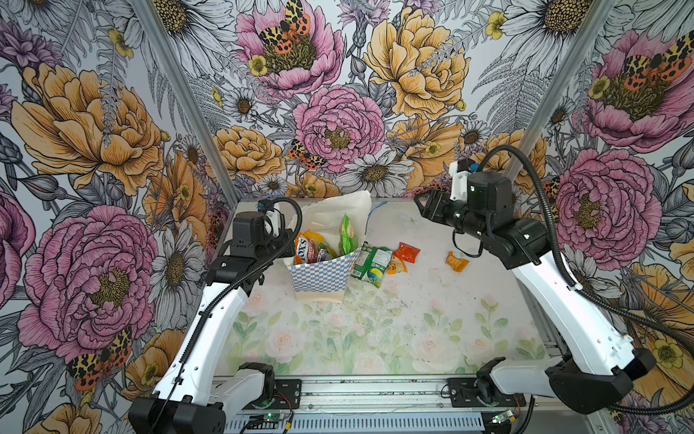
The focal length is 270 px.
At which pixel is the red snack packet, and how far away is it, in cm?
(405, 252), 101.5 cm
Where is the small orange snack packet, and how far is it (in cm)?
(458, 265), 101.2 cm
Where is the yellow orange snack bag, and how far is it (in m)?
(313, 239), 0.964 m
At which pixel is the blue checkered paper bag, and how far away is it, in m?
(327, 281), 0.781 m
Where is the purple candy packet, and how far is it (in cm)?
(323, 255), 85.7 cm
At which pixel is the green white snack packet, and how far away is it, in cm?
(371, 263), 98.6 cm
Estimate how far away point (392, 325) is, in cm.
88.1
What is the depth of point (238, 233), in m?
0.540
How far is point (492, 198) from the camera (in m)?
0.460
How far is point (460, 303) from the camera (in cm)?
93.2
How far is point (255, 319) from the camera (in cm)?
88.8
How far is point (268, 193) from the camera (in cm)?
123.5
